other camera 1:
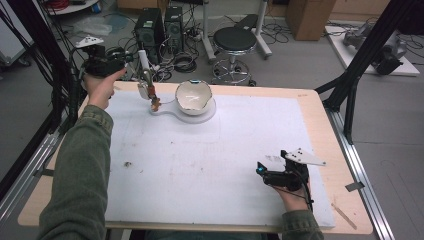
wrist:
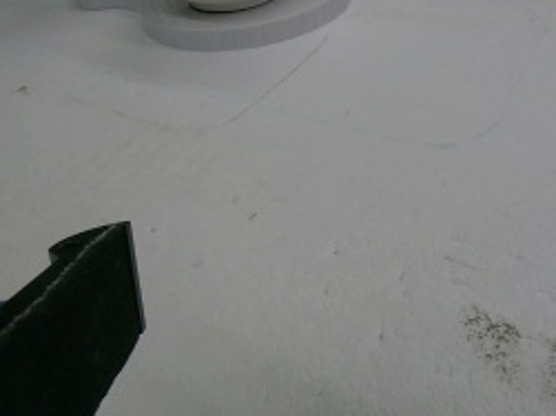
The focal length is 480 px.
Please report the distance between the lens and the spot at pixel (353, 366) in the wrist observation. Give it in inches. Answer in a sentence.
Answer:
I'd say 6.1 in.
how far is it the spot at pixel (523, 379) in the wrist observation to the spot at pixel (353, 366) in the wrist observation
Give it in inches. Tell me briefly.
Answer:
Straight line: 2.1 in.
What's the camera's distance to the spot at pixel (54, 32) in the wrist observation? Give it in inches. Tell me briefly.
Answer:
Looks like 16.2 in.
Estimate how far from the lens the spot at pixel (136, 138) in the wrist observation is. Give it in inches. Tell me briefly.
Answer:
Somewhere near 10.8 in.
